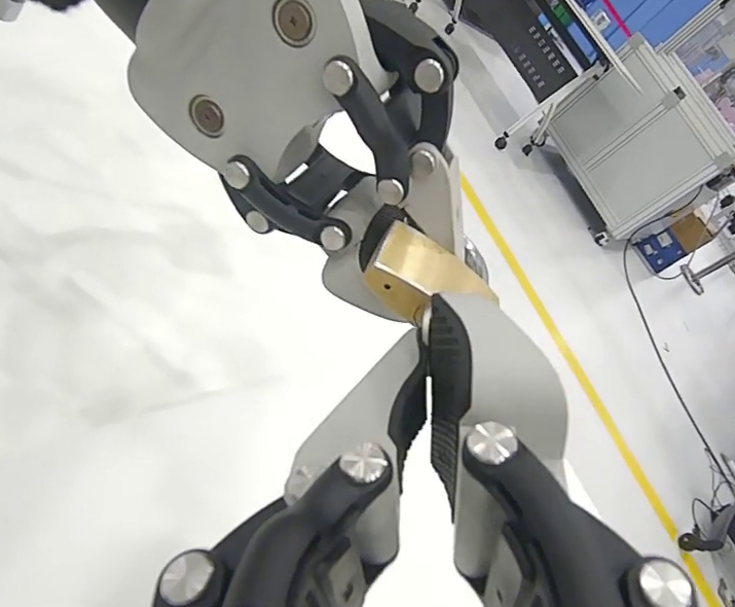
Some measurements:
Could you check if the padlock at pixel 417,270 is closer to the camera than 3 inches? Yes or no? no
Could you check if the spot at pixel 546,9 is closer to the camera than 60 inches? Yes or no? no
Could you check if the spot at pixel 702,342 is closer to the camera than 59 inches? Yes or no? no
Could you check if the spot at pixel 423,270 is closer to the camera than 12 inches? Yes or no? yes
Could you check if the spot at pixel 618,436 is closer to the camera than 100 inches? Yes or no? yes
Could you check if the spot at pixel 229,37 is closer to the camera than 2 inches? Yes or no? no
